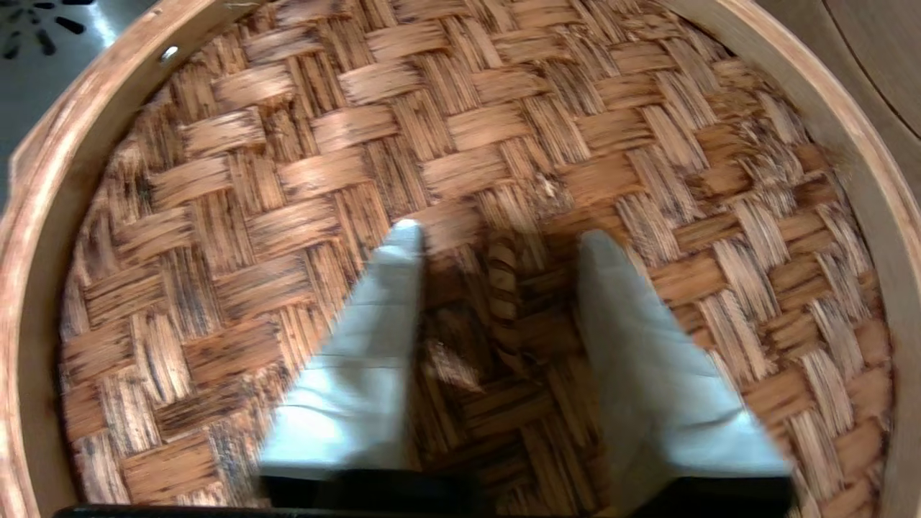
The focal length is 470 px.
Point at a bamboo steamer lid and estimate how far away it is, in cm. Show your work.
Position in the image: (542, 119)
Edge pixels: (73, 256), (869, 258)
Apparent size = sqrt((869 - 73)^2 + (258 - 256)^2) = 796 px
True size: about 25.1 cm
Depth = focal length * true size / apparent size = 470 * 25.1 / 796 = 14.8 cm
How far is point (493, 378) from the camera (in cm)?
12.7
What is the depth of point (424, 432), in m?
0.123
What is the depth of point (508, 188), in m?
0.140
